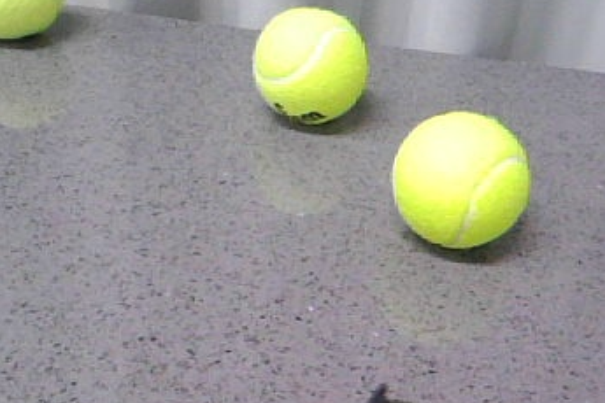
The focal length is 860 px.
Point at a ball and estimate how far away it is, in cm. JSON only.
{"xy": [460, 179], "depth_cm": 39.1}
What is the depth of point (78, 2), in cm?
62.7
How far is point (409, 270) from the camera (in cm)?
40.8
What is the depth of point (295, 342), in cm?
35.8
